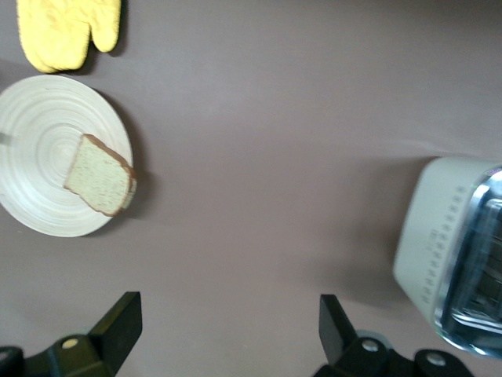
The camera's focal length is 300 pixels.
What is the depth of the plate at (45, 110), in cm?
57.2
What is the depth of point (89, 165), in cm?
56.1
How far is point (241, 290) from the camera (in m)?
0.606
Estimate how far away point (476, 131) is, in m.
0.512
